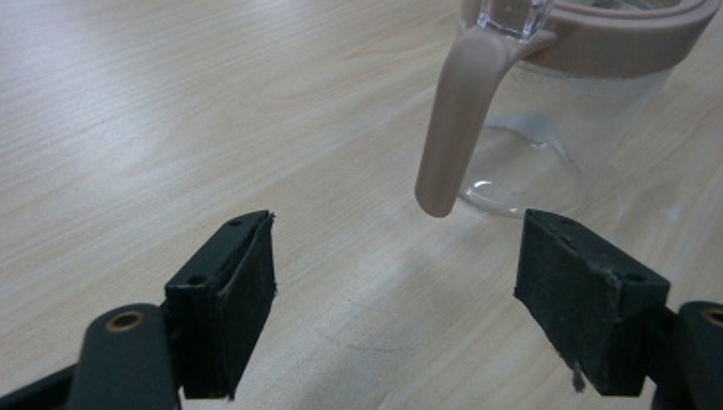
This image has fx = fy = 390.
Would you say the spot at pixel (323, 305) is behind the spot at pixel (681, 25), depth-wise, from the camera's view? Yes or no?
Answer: Yes
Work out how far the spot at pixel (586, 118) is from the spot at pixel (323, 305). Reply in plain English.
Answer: The real-world distance between the spot at pixel (586, 118) and the spot at pixel (323, 305) is approximately 12.2 centimeters.
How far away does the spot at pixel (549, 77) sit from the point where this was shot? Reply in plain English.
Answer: The camera is separated from the spot at pixel (549, 77) by 12.6 centimeters.
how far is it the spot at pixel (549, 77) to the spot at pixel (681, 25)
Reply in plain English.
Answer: Measured point to point, the spot at pixel (549, 77) and the spot at pixel (681, 25) are 3.5 centimeters apart.
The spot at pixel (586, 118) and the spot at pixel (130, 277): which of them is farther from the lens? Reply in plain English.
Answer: When the spot at pixel (586, 118) and the spot at pixel (130, 277) are compared by camera distance, the farther is the spot at pixel (130, 277).
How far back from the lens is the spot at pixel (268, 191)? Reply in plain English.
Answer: From where the picture was taken, the spot at pixel (268, 191) is about 19.3 centimeters away.
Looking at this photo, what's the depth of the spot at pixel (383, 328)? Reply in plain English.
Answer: The spot at pixel (383, 328) has a depth from the camera of 14.8 centimeters.
